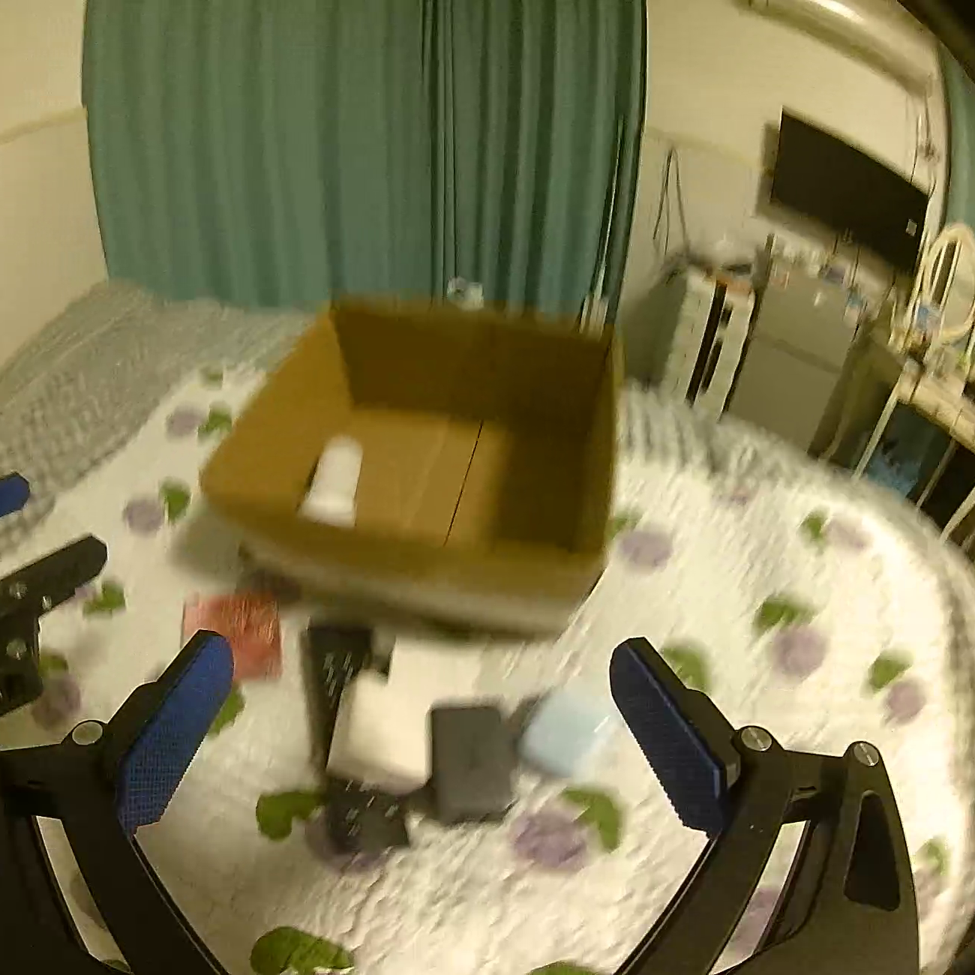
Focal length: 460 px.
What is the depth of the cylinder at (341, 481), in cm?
34.5
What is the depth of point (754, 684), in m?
0.23
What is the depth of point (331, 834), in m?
0.19
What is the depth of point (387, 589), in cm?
25.3
